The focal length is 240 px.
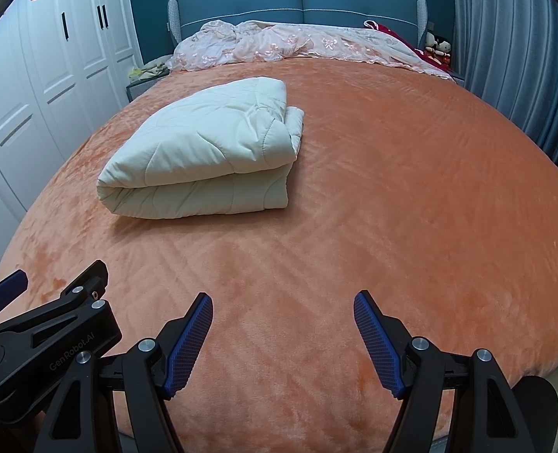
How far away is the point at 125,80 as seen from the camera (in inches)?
55.59

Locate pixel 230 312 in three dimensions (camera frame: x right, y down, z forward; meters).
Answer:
(-0.046, 0.080, 0.213)

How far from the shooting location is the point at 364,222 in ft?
0.906

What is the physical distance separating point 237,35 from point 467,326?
1.593m

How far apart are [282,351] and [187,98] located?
0.384m

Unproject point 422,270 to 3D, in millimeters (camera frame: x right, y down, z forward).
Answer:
(154, 46, 224)

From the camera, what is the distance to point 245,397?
16.1 cm

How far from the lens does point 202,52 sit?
3.626ft

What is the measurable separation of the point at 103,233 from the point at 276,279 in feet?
0.903

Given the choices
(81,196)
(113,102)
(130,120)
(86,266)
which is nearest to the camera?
(86,266)

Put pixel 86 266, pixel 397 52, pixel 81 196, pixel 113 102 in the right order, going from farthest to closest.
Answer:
pixel 113 102 > pixel 397 52 > pixel 81 196 > pixel 86 266

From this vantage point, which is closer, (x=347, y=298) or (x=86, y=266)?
(x=347, y=298)

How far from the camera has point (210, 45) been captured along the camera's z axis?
110.4 centimetres

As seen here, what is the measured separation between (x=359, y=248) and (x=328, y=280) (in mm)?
53

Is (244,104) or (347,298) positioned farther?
(244,104)

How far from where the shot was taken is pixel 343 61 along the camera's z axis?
3.433 feet

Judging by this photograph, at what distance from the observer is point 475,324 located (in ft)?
0.560

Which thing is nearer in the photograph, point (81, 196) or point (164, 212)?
point (164, 212)

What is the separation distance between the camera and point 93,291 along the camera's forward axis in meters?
0.103

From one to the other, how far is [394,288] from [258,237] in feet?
0.513

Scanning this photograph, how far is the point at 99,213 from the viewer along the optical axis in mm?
331

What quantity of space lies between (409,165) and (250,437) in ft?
1.392

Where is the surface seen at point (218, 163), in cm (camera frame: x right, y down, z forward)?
(-6.3, -6.6, 23.9)
